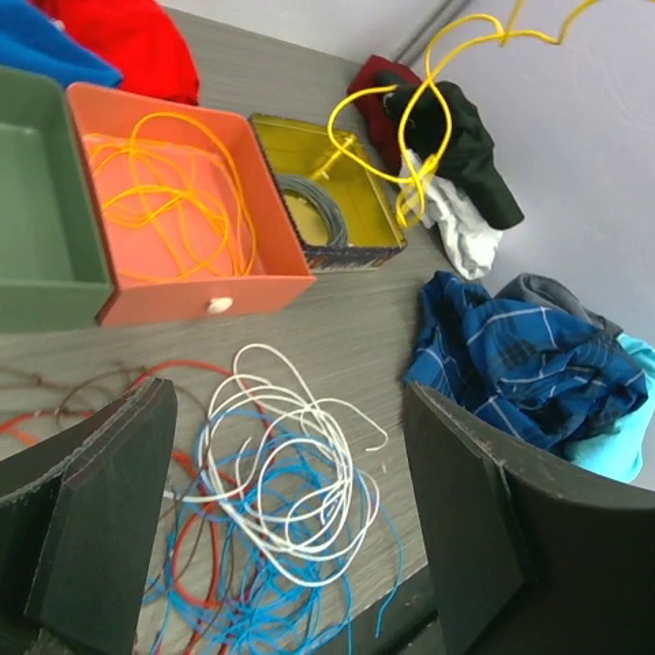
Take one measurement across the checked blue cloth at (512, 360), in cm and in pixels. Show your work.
Physical size ≈ 23.7 cm
Edges: (423, 318), (624, 414)
Size in pixels = √((624 - 423)² + (414 - 318)²) = 223 px
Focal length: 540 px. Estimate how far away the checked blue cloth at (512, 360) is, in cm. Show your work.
Distance from the camera = focal length × physical size / size in pixels = 540 × 23.7 / 223 = 57.4 cm
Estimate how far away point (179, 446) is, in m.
0.412
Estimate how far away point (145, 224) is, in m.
0.486
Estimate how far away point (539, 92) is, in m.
0.758
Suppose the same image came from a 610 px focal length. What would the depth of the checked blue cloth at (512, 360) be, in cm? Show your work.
Distance from the camera = focal length × physical size / size in pixels = 610 × 23.7 / 223 = 64.8 cm
